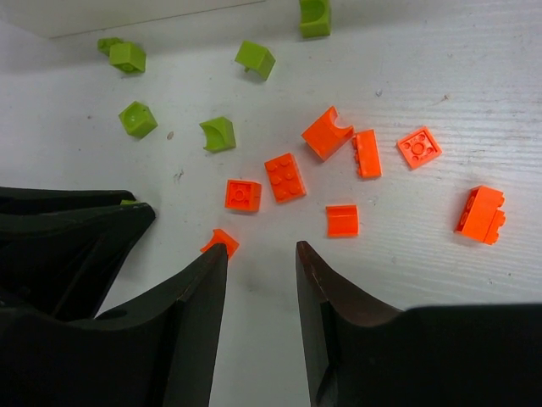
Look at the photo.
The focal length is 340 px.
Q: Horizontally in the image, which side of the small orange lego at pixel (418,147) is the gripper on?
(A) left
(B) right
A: A
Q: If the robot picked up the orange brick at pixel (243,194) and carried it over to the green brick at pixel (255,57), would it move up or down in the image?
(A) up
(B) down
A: A
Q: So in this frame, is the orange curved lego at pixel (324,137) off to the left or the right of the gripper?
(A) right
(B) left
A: A
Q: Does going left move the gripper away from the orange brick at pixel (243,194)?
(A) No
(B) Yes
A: A
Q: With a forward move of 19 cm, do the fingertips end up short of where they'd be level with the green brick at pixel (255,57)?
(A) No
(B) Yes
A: A
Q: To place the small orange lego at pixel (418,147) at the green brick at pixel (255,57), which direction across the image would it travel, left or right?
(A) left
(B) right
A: A
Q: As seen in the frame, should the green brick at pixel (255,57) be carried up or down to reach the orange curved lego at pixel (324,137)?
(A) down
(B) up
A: A
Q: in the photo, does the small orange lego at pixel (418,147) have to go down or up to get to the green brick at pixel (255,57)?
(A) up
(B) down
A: A
